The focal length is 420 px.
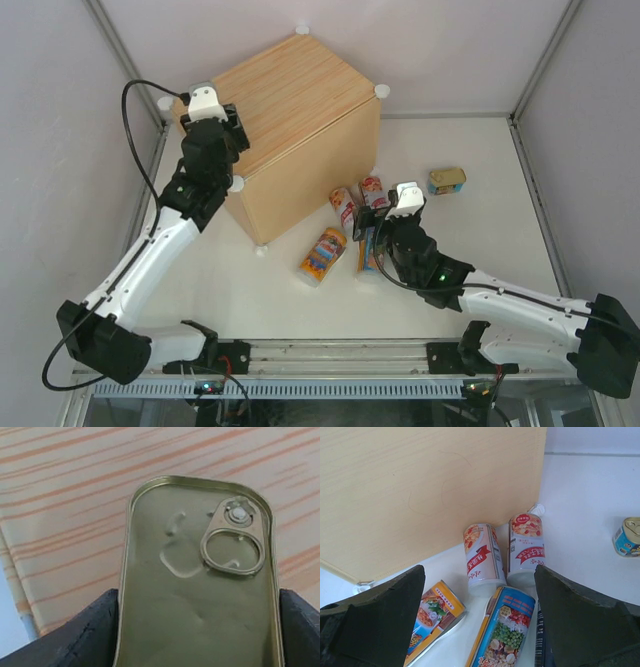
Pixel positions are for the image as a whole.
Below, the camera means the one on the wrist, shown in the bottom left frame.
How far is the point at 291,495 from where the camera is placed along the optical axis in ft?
0.716

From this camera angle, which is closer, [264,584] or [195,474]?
[264,584]

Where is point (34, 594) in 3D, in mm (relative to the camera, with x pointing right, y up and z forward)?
(-53, -20, 185)

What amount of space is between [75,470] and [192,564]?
0.108m

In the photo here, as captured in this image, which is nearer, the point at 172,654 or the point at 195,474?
the point at 172,654

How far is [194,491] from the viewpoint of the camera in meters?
0.157

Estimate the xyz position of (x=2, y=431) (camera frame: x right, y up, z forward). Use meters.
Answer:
(-0.084, 0.062, 0.237)

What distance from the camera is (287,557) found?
0.197m

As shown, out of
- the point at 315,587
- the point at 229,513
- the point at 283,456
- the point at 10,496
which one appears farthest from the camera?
the point at 283,456

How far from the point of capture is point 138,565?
14.1 cm

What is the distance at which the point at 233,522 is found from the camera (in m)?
0.151

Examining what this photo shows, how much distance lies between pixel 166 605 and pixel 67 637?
0.040 m

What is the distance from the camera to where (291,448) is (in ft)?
0.779

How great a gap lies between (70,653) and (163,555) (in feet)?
0.188

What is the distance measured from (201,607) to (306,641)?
4.2 centimetres

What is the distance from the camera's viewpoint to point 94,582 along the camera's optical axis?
189 mm

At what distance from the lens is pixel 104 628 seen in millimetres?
120

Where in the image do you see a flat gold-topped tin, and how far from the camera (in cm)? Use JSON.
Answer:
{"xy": [194, 652], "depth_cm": 12.8}
